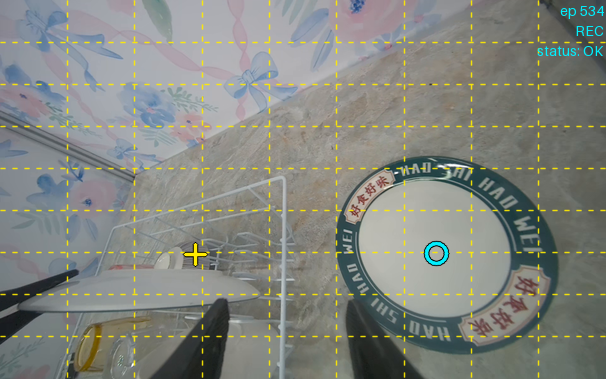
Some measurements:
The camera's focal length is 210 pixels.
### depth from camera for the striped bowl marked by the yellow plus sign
The z-distance from the camera to the striped bowl marked by the yellow plus sign is 387 millimeters.

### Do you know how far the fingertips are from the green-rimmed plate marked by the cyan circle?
The Euclidean distance from the gripper fingertips to the green-rimmed plate marked by the cyan circle is 229 millimeters.

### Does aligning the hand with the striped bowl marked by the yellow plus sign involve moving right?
nope

